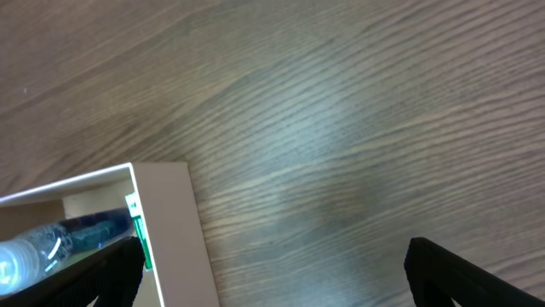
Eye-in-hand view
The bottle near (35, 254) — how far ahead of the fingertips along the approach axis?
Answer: 105 millimetres in the pointing direction.
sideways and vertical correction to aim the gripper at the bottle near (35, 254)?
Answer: You'd go 204 millimetres to the left and 107 millimetres down.
